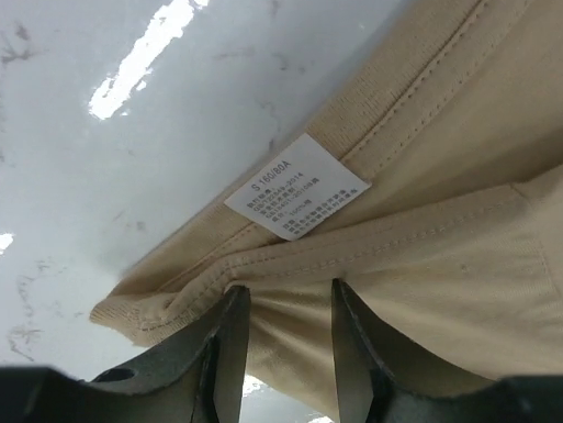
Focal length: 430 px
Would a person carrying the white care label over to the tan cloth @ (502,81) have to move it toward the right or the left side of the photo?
right
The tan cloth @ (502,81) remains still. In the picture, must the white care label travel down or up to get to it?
up
